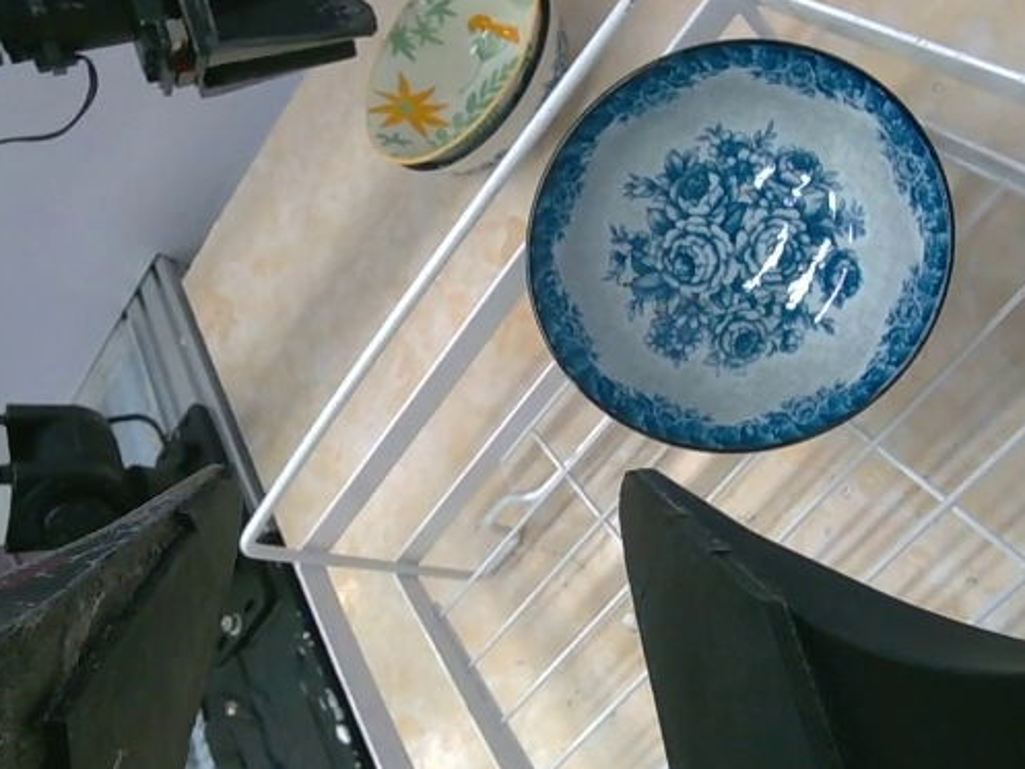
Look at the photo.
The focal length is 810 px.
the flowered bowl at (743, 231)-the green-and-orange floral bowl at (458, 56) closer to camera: the flowered bowl
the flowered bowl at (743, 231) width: 11.6 centimeters
